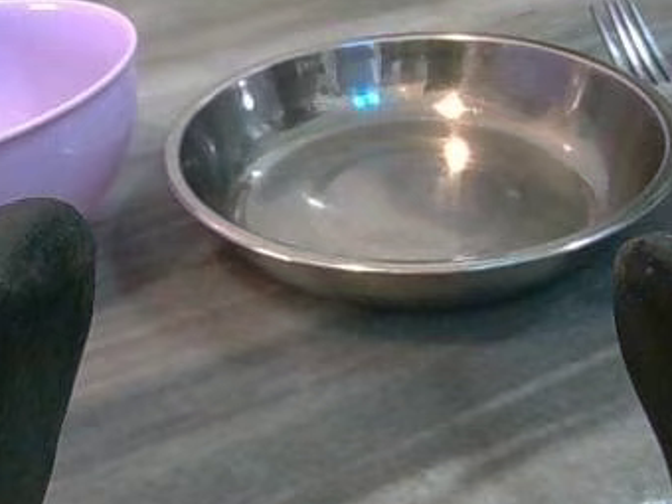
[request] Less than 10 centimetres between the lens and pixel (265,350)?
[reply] No
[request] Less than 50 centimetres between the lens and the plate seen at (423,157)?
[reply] Yes
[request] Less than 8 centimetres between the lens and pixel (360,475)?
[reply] No
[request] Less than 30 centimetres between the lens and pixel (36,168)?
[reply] Yes
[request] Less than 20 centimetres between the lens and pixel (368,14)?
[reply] No
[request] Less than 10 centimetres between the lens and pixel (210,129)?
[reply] No
